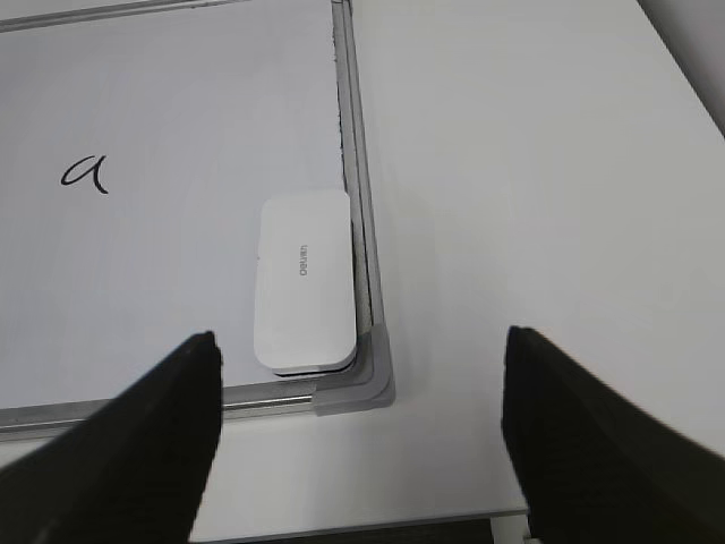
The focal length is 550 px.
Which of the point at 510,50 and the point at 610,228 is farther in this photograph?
the point at 510,50

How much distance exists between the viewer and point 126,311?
37.0 cm

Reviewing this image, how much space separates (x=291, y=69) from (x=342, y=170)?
0.453ft

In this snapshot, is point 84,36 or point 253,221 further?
point 84,36

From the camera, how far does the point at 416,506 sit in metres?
0.296

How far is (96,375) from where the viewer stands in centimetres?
34.6

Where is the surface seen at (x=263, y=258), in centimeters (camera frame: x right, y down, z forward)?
(-6.5, 0.5, 35.4)

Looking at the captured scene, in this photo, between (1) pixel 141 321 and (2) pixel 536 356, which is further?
(1) pixel 141 321

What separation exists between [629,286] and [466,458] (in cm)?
15.4

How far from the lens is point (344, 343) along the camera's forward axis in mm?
313

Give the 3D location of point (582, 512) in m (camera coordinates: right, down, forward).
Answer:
(0.032, 0.038, 0.081)

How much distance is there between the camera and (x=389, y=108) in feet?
1.525

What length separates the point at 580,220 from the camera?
1.274ft

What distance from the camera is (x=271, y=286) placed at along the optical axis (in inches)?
13.60

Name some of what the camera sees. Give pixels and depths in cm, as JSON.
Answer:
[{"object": "white table", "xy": [532, 170], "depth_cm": 41.7}, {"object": "eraser", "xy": [304, 282], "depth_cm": 34.4}]

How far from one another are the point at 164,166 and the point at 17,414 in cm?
20.3

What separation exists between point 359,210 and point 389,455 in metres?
0.170

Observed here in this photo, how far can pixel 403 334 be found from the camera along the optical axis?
0.350 metres
